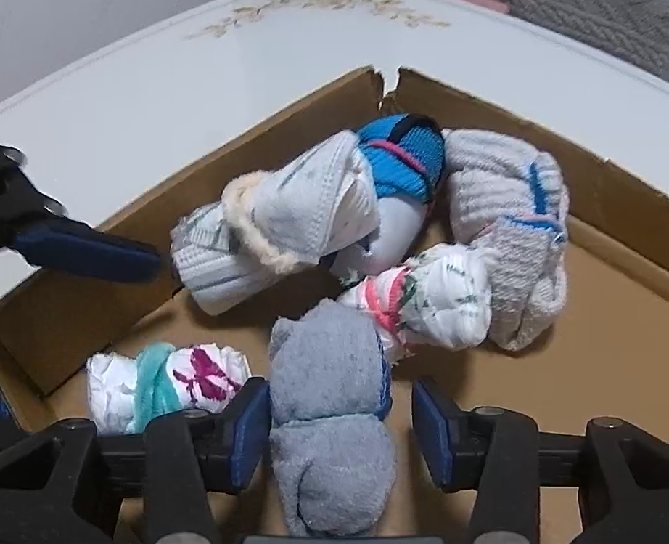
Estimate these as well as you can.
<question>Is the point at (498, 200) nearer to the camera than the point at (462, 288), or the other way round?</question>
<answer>the point at (462, 288)</answer>
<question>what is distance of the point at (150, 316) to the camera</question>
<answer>8.9 inches</answer>
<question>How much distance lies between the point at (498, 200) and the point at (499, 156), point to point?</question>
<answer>0.8 inches</answer>
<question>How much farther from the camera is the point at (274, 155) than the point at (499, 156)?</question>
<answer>1.2 inches</answer>
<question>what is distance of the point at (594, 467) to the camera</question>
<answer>3.1 inches</answer>
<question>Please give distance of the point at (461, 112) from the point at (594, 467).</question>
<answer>8.1 inches</answer>
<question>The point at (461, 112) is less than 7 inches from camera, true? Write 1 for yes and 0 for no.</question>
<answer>0</answer>
